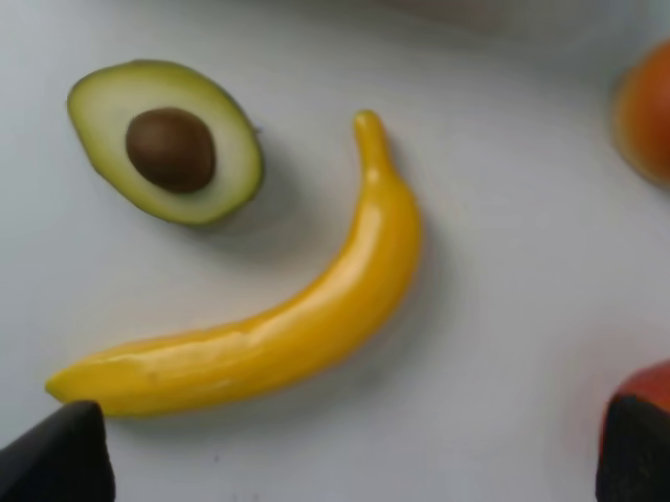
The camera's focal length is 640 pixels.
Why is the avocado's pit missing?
The pit isn't missing; it is still in the avocado half.
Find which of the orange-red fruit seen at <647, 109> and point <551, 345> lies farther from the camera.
point <551, 345>
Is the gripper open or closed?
The gripper is open.
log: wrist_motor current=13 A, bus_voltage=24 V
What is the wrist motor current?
13 A
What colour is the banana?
Yellow
